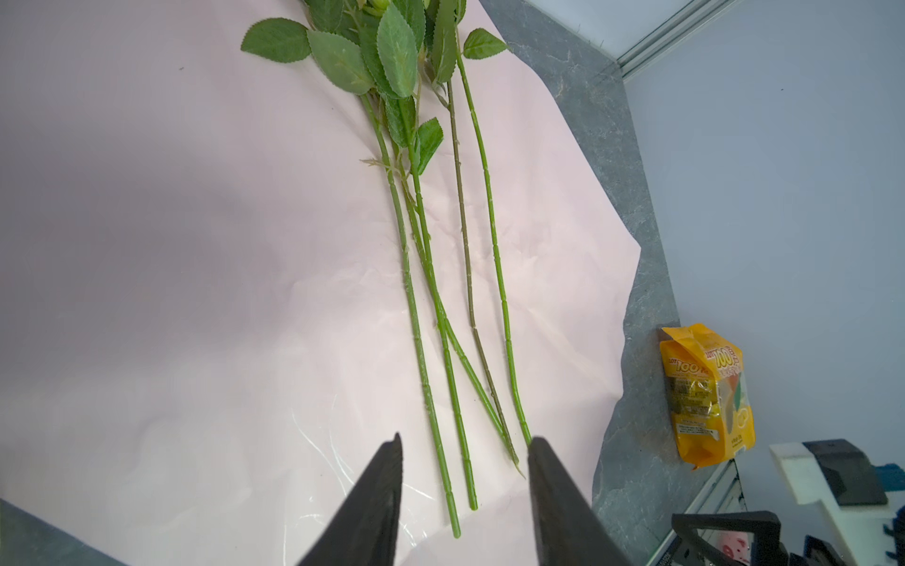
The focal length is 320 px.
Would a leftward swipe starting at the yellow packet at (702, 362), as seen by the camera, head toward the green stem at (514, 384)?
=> Yes
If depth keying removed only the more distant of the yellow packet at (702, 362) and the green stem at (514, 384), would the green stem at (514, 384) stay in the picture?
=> Yes
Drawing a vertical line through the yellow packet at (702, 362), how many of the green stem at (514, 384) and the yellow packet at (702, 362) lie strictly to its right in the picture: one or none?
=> None
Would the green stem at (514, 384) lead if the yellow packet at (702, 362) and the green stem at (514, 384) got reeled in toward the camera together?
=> Yes
